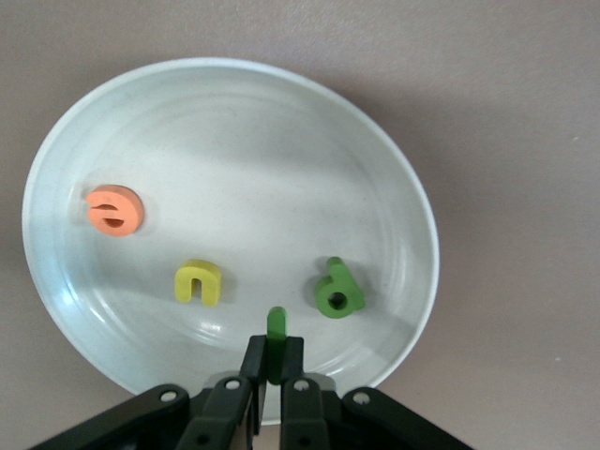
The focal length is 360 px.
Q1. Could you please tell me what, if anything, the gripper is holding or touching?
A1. A green, rounded stick-like piece

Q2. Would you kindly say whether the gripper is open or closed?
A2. The gripper is closed around something.

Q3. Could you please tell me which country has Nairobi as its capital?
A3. Kenya

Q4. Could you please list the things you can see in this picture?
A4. There is a whitish plate or shallow bowl, an orange letter, a yellow letter, a green letter, a green piece and a black gripper, all over a plain greyish-brown surface.

Q5. does the camera sit more than 90 millimetres from point 258,142
Yes or no?
A5. Yes

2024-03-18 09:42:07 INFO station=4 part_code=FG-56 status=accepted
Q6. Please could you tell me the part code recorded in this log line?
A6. FG-56

